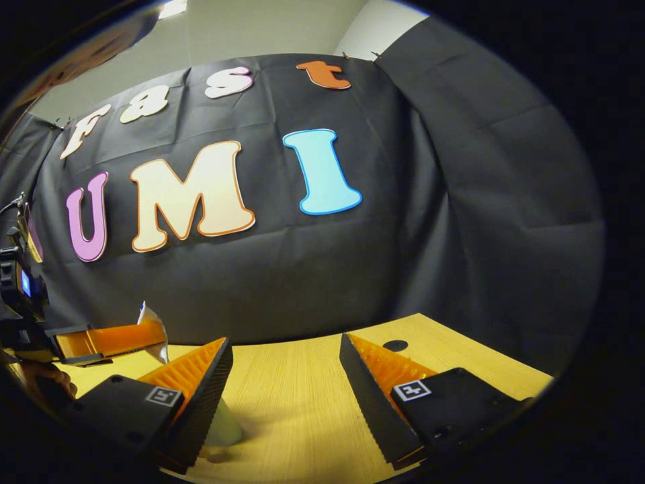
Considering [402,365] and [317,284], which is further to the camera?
[317,284]

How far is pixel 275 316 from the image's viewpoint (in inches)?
20.30

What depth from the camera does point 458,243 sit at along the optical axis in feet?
2.00

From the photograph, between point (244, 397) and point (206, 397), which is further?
point (244, 397)

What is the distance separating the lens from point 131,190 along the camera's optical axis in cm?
45.8

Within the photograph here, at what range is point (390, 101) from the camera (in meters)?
0.67

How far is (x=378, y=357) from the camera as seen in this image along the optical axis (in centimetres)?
10.9

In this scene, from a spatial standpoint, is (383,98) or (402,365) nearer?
(402,365)

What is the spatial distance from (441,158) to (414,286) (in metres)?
0.51

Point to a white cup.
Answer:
(223, 425)

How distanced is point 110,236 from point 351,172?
78.0 centimetres

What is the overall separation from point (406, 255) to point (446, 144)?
0.48 m

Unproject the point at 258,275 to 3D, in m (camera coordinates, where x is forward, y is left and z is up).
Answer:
(0.518, 0.160, -0.097)

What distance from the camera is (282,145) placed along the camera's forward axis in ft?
1.88

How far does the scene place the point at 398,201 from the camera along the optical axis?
0.59 m

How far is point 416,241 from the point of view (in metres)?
0.59

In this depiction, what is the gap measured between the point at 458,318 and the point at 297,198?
2.248 ft

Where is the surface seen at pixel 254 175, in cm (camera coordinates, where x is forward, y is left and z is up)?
(55.0, 18.2, 21.3)
